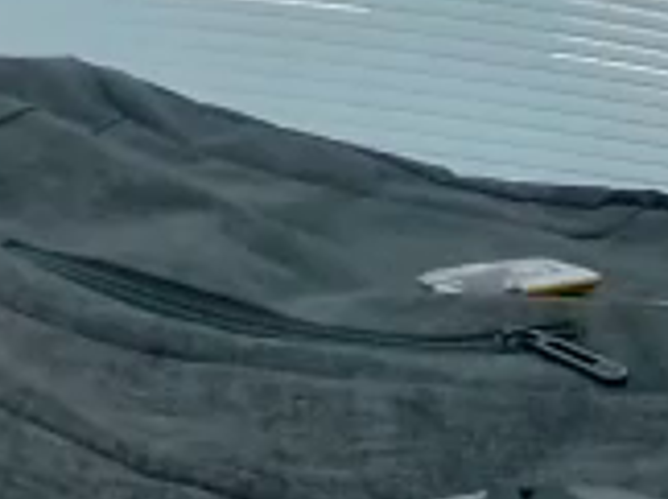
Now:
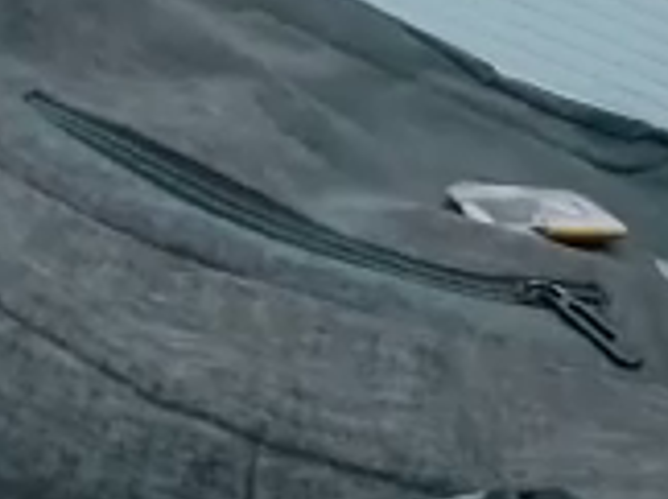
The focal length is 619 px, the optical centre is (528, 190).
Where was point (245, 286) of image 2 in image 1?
[222, 371]
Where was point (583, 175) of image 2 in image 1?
[552, 245]
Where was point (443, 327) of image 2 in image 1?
[420, 380]
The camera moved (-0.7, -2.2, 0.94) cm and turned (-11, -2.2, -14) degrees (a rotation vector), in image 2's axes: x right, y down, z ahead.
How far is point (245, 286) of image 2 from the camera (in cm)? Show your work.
Same point in image 1: (222, 371)
Lens distortion: too large to triangulate
Depth ≈ 12.5 cm
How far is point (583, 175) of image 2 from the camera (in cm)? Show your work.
Same point in image 1: (552, 245)
Lens distortion: small
Corrected for the turn = (552, 245) rotated by (11, 2.2, 14) degrees = (576, 134)
Parallax in y = 134 - 175 = -41 px
Pixels from centre = 134 - 190 = -56 px
Depth = (focal length * move down - pixels from centre * move ahead) / parallax = (619 * (-2.2) - (-56) * 0.94) / (-41) = (-1361.8 - (-52.64)) / (-41) = -1309.16 / (-41) = 31.9 cm
